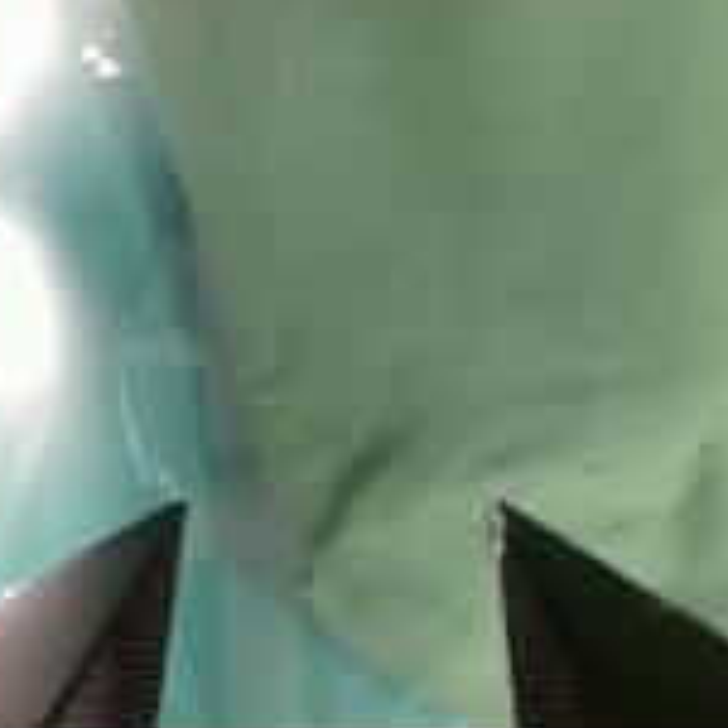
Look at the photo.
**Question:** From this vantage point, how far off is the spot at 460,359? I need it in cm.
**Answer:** 25.6 cm

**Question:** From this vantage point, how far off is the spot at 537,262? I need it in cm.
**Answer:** 25.0 cm

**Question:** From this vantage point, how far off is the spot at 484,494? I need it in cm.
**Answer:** 26.8 cm

